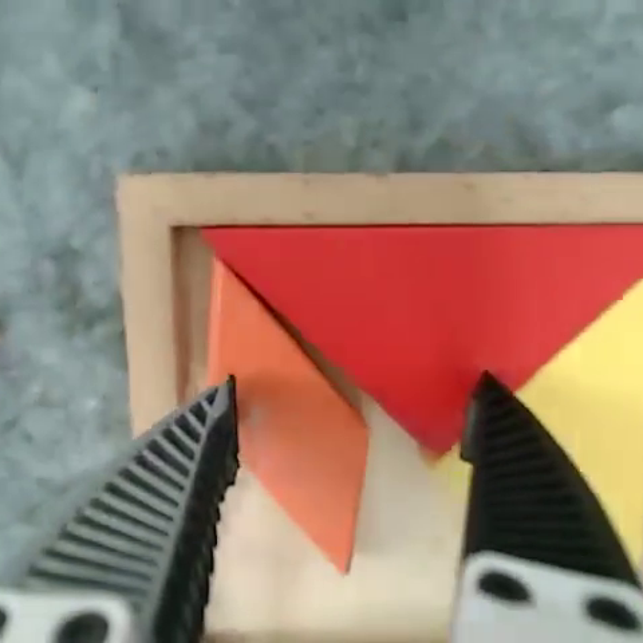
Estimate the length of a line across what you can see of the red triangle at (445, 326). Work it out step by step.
Physical span: about 4.8 cm
Opposite edges: (445, 225), (445, 449)
Span in the image = 449 - 225 = 224 px
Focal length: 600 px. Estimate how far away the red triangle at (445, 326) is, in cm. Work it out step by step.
Depth = focal length * physical span / span in the image = 600 * 4.8 / 224 = 12.9 cm
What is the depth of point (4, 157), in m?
0.12
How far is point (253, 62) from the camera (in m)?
0.12
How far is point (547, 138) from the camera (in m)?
0.12
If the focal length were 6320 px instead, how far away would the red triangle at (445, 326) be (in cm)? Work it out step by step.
Depth = focal length * physical span / span in the image = 6320 * 4.8 / 224 = 135.4 cm
